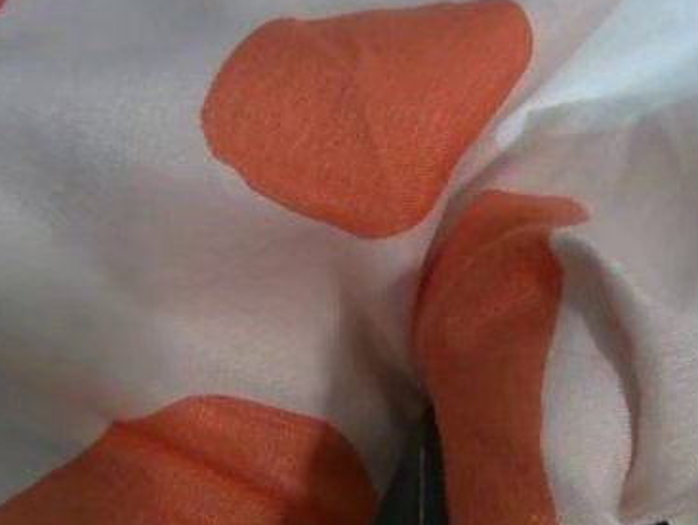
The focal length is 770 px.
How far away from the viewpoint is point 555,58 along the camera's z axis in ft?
0.315

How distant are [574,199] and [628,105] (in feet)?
0.061

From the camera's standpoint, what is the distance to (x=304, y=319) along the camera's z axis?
0.092m

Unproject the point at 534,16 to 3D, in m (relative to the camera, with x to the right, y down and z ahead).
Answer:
(0.022, -0.029, 0.092)

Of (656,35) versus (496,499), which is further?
(656,35)

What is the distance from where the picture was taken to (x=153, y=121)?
0.077 m

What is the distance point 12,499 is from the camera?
0.093 meters

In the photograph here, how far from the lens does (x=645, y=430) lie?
2.54 inches

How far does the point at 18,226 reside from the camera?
81 millimetres

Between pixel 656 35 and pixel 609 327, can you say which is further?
pixel 656 35

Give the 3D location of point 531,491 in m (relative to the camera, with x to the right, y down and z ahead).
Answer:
(0.015, 0.019, 0.062)

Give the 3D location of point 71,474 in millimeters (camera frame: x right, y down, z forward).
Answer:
(-33, 25, 93)

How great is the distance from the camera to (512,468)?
6.3 centimetres

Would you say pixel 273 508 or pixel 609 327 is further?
pixel 273 508

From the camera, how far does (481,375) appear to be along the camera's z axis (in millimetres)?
70

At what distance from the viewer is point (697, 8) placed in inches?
3.85

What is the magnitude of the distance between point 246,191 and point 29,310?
0.088ft

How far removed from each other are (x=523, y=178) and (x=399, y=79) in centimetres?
1.9

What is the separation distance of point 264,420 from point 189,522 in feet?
0.047

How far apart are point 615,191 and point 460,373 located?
0.031 m

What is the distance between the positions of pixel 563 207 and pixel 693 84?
0.028 metres
